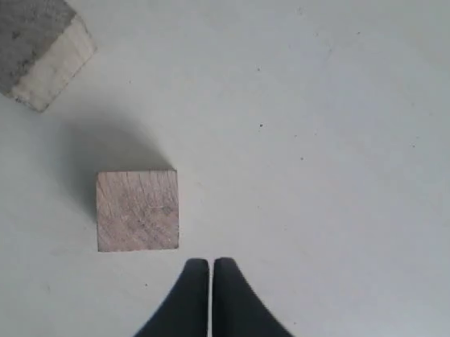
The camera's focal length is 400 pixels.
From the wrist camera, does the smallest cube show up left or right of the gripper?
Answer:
left
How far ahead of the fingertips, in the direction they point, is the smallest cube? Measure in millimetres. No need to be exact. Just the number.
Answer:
68
